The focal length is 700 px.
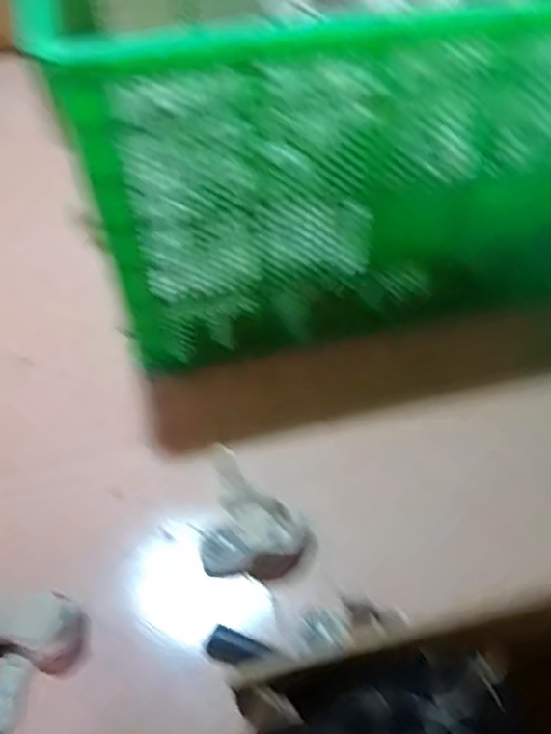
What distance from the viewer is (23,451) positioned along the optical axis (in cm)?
117.1

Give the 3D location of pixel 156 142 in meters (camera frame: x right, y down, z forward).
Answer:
(-0.132, -0.252, 0.822)

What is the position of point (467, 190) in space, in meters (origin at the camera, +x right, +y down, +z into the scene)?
(0.291, -0.263, 1.059)

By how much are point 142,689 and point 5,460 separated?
485 mm

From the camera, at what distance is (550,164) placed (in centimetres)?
103.0

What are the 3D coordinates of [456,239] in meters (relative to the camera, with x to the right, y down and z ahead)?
(0.292, -0.200, 1.118)

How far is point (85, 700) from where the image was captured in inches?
33.46

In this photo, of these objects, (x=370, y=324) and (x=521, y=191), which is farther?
(x=370, y=324)

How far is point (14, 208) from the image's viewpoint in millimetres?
1280

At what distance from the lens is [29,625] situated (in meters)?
0.854

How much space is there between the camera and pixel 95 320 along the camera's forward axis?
47.49 inches

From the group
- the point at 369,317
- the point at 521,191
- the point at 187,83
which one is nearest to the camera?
the point at 187,83

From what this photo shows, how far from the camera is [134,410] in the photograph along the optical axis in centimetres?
116.1

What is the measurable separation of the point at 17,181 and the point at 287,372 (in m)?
0.589

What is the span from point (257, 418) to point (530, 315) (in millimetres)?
488

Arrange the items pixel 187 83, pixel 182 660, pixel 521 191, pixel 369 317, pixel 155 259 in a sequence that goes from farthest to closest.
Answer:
1. pixel 369 317
2. pixel 521 191
3. pixel 155 259
4. pixel 182 660
5. pixel 187 83

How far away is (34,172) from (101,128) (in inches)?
22.44

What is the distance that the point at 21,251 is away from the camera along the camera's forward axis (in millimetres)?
1256

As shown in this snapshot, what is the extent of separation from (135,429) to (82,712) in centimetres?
44.4

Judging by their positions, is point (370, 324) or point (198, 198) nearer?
point (198, 198)

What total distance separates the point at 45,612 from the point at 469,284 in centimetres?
80.2

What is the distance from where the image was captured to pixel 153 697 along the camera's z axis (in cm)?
83.8

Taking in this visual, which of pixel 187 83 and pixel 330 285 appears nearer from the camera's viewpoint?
pixel 187 83
